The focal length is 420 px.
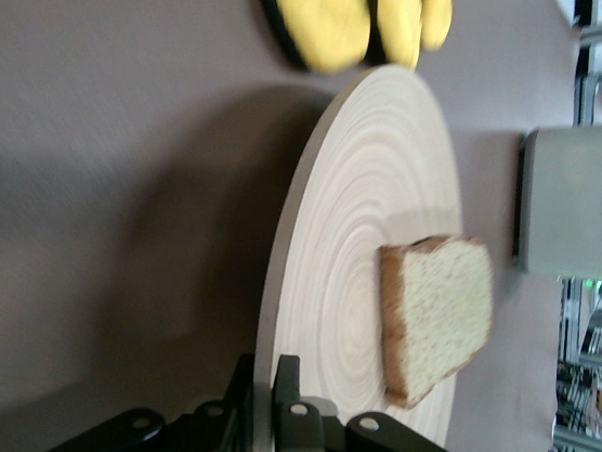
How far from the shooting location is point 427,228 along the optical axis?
1.010 feet

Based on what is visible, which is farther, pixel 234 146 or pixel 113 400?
pixel 234 146

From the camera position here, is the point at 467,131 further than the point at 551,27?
No

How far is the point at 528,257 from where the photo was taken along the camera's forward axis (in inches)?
27.20

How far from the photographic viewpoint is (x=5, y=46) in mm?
129

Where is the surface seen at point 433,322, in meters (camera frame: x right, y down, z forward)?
(0.093, 0.068, 0.294)

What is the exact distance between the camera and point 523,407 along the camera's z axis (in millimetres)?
869

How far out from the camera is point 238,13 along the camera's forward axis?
204 mm

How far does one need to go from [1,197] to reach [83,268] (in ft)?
0.116

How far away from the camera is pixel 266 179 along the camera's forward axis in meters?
0.224

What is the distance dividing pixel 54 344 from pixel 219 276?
0.250 feet

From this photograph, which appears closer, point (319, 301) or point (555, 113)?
point (319, 301)

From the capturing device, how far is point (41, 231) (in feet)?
0.455

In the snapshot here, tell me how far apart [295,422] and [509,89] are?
65.3cm

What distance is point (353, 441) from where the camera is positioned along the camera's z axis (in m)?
0.107

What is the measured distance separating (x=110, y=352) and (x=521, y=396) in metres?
0.905

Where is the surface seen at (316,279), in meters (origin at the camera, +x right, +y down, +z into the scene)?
(0.007, 0.025, 0.197)

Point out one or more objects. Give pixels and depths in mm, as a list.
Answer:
- plate (366, 221): 242 mm
- toast (436, 313): 297 mm
